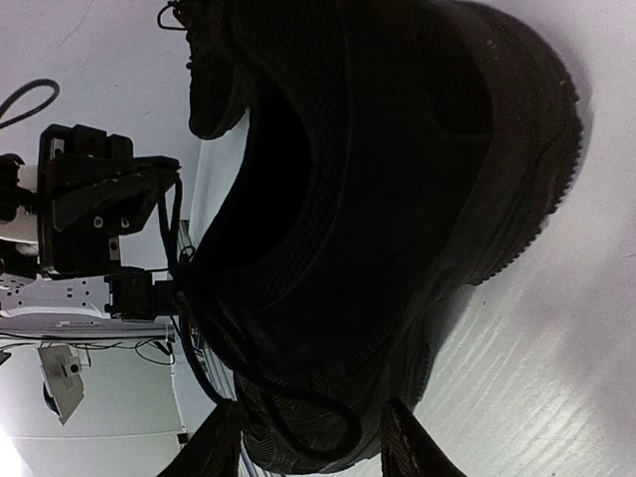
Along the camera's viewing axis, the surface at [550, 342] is 0.101 m out.
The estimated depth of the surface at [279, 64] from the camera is 0.065 m.
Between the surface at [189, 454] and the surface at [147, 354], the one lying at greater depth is the surface at [147, 354].
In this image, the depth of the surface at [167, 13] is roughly 0.470 m.
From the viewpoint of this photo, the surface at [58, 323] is 0.659 m away.
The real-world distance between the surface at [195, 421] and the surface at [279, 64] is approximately 0.743 m.
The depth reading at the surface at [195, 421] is 0.627 m.
